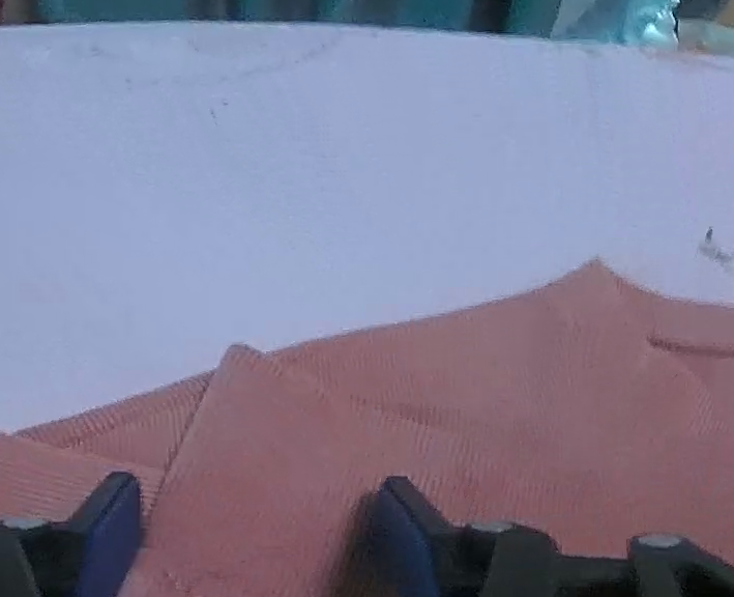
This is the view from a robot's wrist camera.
So how far is the spot at (180, 189) from the spot at pixel (589, 424) in cm? Reply in plain English.
Answer: Straight-line distance, the spot at (180, 189) to the spot at pixel (589, 424): 15.3 centimetres.
Check if the spot at pixel (589, 424) is closer to camera than the spot at pixel (547, 219).
Answer: Yes
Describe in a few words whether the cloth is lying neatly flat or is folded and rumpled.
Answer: Folded and rumpled
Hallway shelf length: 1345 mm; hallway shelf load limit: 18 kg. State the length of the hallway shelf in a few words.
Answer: 1345 mm
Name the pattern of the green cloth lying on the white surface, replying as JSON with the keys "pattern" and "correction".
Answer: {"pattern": "fine ribbed lines", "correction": "The cloth is pinkish-orange, not green."}
Tell me how far into the scene the spot at pixel (26, 160) sits, measured from the camera. Answer in cm. Answer in a sentence.
Answer: The spot at pixel (26, 160) sits 25.8 centimetres from the camera.
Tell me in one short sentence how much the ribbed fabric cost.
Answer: I can't tell the fabric's price from a photo.
Tell me whether the spot at (180, 189) is closer to the camera than the spot at pixel (616, 450).
Answer: No
